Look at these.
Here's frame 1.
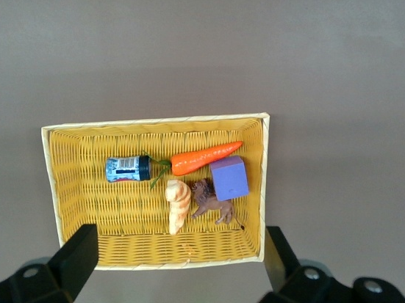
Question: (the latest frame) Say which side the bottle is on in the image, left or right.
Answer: left

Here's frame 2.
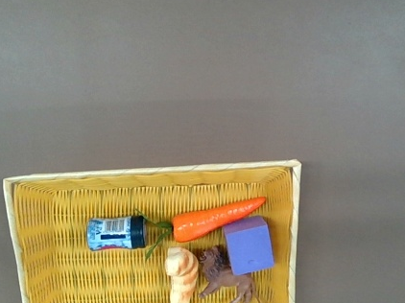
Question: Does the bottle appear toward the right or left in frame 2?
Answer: left

